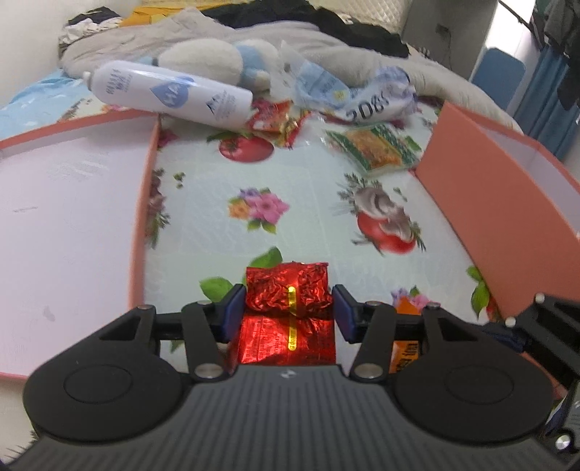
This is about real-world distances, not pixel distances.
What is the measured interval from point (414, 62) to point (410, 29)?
1.399 m

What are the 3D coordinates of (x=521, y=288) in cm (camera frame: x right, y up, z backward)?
(21.9, -5.8, -18.4)

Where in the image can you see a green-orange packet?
(377, 149)

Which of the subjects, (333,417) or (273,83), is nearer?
(333,417)

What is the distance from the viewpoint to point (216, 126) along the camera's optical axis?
0.320 m

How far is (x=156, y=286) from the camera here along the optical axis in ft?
0.599

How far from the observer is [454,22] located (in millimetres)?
1329

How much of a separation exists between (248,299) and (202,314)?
4.6 centimetres

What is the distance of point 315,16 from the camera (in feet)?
2.151

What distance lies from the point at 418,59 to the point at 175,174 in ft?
3.385

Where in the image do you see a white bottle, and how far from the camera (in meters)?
(170,94), 0.268 meters

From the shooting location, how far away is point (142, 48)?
0.438 meters

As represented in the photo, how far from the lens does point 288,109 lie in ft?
1.184

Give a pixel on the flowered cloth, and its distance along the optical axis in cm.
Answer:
(290,174), 30.0 cm

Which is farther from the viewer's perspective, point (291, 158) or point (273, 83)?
point (273, 83)

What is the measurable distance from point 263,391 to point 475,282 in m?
0.269

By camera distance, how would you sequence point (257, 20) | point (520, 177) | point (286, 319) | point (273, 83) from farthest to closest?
point (257, 20) → point (273, 83) → point (520, 177) → point (286, 319)

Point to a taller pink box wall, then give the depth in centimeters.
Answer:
[489,199], 22.8 centimeters

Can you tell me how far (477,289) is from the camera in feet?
0.746

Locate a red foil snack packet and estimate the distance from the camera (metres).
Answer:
(288, 319), 0.131 metres

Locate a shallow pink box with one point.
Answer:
(145, 217)

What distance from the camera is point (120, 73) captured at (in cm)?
23.6

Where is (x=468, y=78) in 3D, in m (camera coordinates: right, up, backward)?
(1.256, 1.061, -1.407)
